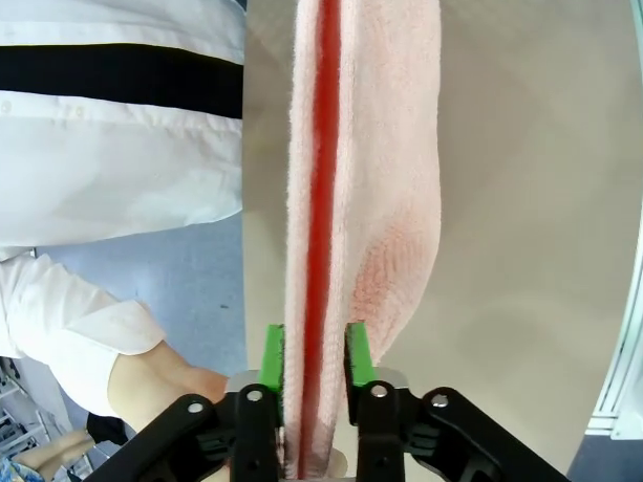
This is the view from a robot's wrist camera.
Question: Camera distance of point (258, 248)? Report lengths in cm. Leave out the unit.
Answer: 59.8

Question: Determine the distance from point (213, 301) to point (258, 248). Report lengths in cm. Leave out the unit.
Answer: 129.1

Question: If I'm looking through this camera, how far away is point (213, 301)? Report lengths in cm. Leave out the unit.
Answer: 178.5

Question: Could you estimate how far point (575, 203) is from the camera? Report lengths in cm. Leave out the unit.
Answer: 41.7

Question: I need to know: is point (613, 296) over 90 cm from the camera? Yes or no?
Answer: no

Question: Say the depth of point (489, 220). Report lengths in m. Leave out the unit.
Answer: 0.465

